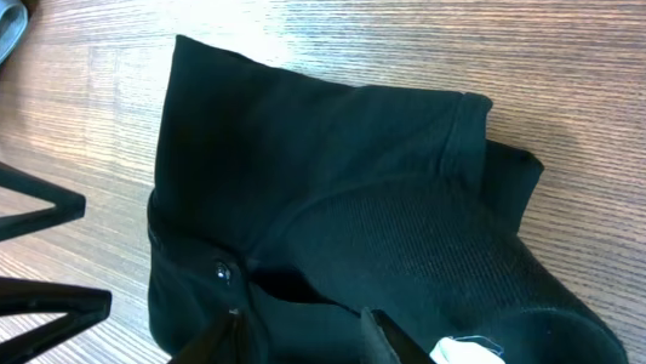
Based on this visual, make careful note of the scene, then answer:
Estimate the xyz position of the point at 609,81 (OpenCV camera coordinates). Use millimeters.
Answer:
(121, -42, 171)

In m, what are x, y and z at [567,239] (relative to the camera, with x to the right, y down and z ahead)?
(0.109, 0.026, 0.179)

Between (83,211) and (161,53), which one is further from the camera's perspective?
(161,53)

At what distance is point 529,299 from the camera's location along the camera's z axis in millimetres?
114

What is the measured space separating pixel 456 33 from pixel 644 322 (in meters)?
0.15

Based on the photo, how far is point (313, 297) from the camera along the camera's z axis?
0.18 meters

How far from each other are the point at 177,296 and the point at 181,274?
0.02 metres

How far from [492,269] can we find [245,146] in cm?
11.8

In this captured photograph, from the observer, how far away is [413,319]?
0.450 ft

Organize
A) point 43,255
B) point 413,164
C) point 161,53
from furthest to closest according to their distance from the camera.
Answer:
1. point 43,255
2. point 161,53
3. point 413,164

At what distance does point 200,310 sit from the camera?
0.660ft

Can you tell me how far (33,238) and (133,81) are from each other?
7.97 inches

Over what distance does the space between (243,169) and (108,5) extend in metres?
0.23

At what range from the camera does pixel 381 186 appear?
0.15m

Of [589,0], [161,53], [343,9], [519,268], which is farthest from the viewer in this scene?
[161,53]

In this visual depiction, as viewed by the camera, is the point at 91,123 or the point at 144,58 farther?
the point at 91,123

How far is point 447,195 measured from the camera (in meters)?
0.14

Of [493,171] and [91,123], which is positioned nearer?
[493,171]

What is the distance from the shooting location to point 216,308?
19.4 centimetres

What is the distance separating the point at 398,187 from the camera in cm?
14.8

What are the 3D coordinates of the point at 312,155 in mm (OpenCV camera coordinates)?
(-5, -11, 172)

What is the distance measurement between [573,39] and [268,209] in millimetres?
153

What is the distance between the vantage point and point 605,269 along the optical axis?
17.3cm
